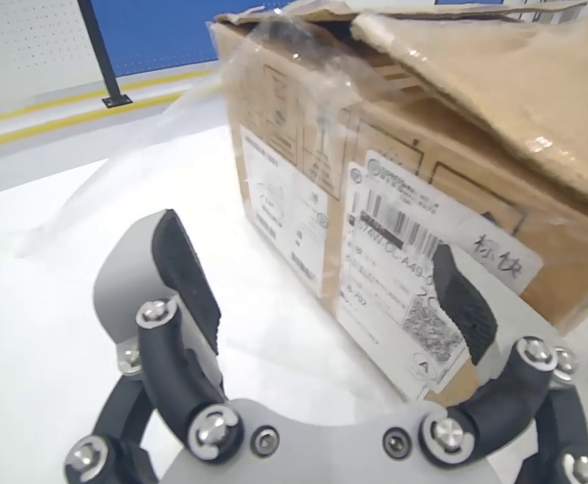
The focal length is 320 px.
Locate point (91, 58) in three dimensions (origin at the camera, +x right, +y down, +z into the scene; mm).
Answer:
(-1089, -980, 1685)

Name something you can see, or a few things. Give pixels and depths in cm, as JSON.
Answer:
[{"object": "labelled end wall", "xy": [361, 243], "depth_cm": 15.7}]

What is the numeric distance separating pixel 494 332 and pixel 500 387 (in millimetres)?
18

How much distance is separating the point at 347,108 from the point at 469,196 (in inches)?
2.41

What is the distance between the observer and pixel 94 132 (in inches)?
64.42

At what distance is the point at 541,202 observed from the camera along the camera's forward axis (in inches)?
3.09

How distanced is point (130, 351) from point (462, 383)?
0.13 meters

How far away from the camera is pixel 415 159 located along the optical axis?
10.8 cm

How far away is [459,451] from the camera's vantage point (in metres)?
0.05

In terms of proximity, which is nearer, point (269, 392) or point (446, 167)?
point (446, 167)

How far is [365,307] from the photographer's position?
0.18 meters

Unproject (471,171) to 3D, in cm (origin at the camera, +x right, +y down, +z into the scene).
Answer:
(5.5, -2.2, 9.2)

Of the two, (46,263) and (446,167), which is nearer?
(446,167)

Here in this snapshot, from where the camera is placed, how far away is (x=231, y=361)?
215 mm

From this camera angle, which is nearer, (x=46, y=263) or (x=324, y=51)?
(x=324, y=51)

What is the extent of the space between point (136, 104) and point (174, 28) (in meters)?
0.50

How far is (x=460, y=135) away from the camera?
0.315 feet

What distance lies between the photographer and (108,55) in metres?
1.71
